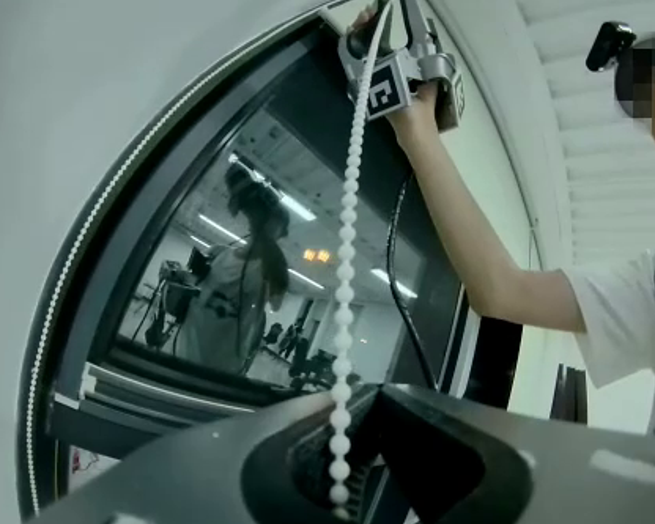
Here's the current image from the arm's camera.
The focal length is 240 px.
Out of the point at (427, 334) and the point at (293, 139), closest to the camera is the point at (293, 139).
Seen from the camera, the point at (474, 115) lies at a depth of 79 cm.
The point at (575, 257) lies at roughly 157 cm from the camera.
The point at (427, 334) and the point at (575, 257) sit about 242 cm from each other.
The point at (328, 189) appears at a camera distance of 42 cm.
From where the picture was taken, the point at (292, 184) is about 38 cm away.
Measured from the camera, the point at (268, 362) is 34 cm away.
